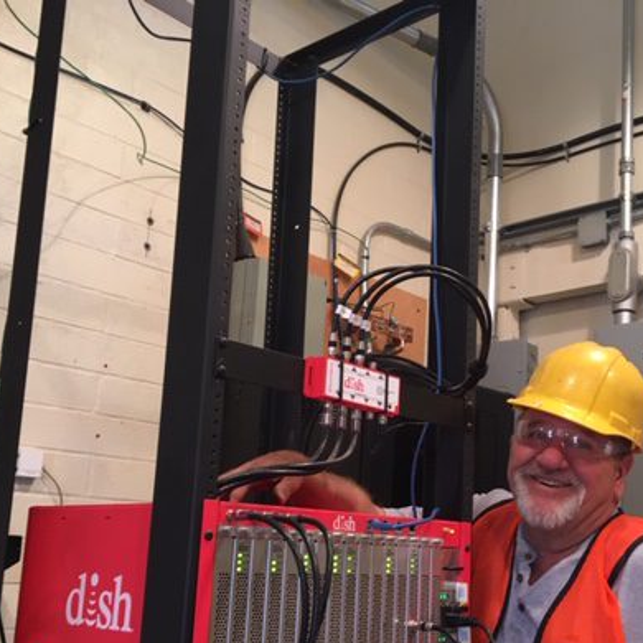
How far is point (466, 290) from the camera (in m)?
1.36
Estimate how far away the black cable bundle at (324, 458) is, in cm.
112.0
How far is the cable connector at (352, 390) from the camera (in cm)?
116.2
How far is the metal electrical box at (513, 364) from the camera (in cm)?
336.6
